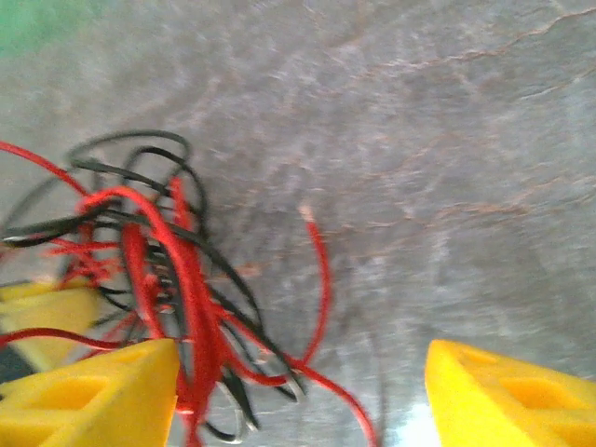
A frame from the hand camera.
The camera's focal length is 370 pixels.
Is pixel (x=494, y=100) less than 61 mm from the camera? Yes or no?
no
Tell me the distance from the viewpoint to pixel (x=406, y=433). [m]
0.137 m
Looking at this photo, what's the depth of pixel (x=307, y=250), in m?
0.158 m
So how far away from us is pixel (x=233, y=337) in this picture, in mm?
172 mm
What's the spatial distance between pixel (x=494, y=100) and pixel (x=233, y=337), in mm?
146 mm
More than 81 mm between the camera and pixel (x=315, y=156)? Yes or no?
yes
